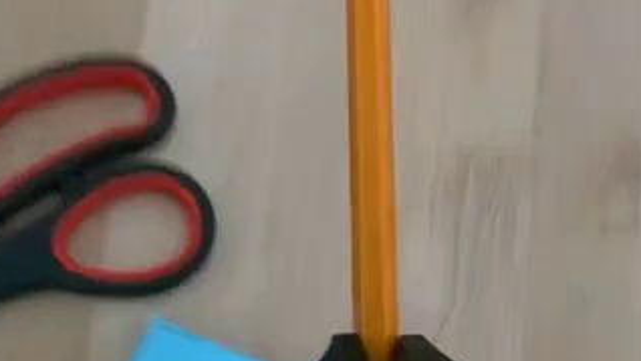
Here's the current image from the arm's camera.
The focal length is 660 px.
| real distance the pencil near (365, 124) to point (488, 335) (millimetres) | 132 |
| distant one of point (275, 176), the pencil near (365, 124) | point (275, 176) |
| lens-to-point (581, 321) distance (millimetres) | 226 |
